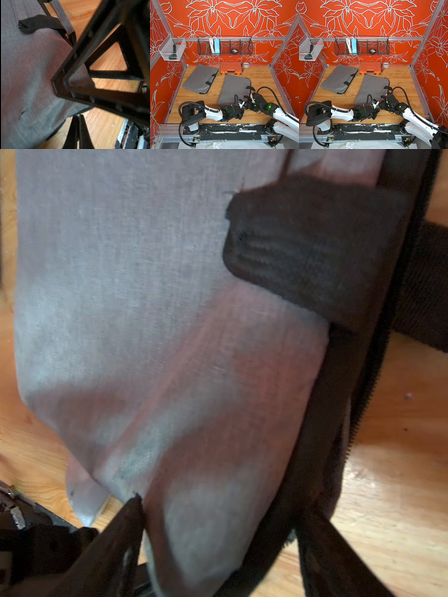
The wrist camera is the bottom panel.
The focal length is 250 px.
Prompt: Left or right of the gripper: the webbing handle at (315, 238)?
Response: right

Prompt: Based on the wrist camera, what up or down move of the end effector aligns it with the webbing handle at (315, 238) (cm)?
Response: up 8.8 cm

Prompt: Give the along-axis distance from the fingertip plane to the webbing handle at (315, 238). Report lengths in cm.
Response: 2.5 cm

